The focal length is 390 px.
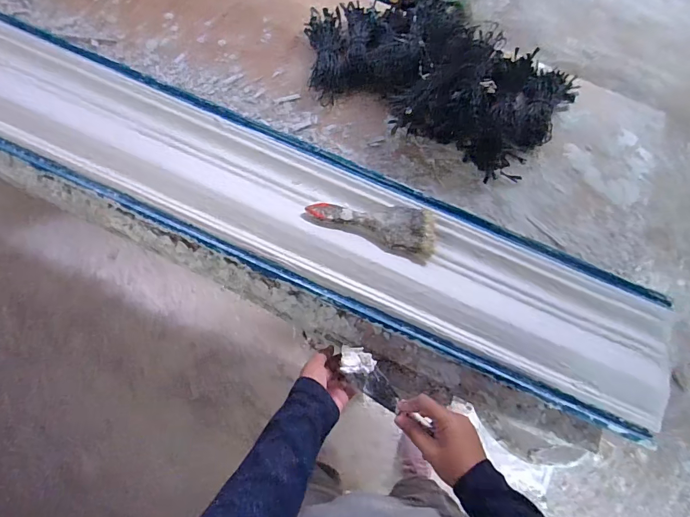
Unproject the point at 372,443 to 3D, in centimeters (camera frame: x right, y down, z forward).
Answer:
(8.3, 57.0, 123.3)

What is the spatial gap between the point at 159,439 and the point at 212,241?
1013mm

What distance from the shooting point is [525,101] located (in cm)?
65.1

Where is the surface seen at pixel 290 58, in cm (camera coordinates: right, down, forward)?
(-9.9, -35.8, 67.9)

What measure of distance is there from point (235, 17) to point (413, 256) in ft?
1.85

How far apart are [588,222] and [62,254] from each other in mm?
1553

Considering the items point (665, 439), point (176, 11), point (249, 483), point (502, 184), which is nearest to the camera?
point (249, 483)

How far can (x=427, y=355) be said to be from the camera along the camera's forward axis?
0.56 metres

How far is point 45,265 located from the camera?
1.34 meters

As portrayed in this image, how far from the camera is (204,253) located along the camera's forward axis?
0.54 meters

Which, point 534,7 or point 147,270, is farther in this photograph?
point 534,7

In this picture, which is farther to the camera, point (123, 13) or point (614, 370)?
point (123, 13)

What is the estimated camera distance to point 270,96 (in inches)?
25.75

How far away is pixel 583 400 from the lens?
1.642 ft

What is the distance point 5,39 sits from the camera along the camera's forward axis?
0.55 meters

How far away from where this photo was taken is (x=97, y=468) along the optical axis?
4.076 feet

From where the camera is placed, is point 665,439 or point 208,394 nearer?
point 208,394

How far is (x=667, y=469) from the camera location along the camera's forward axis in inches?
51.37

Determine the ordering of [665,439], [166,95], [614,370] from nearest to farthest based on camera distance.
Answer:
[614,370], [166,95], [665,439]

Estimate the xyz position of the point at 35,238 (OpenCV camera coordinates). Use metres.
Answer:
(-1.097, -0.074, 1.344)

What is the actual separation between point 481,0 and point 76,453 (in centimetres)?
233.3

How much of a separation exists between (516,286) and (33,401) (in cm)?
152.5

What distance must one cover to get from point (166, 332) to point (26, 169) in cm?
84.3
